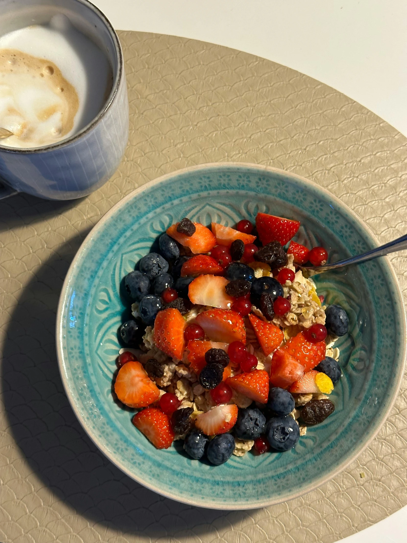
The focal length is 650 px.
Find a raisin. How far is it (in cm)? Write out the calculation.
Position in the image: (317, 411)
Opposite edges: (302, 418), (332, 403)
Span in pixels = sqrt((332 - 302)^2 + (418 - 403)^2) = 34 px
True span: about 1.7 cm
Depth = focal length * true span / span in pixels = 650 * 1.7 / 34 = 32.5 cm
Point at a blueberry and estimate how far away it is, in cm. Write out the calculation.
Position in the image: (282, 433)
Opposite edges: (277, 416), (287, 449)
Span in pixels = sqrt((287 - 277)^2 + (449 - 416)^2) = 34 px
True span: about 1.7 cm
Depth = focal length * true span / span in pixels = 650 * 1.7 / 34 = 32.5 cm
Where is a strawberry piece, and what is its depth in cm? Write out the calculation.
Position in the image: (195, 239)
Opposite edges: (166, 231), (215, 243)
Span in pixels = sqrt((215 - 166)^2 + (243 - 231)^2) = 50 px
True span: about 2.7 cm
Depth = focal length * true span / span in pixels = 650 * 2.7 / 50 = 35.1 cm
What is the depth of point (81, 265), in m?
0.329
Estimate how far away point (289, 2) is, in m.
0.456
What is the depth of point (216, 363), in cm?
31.9
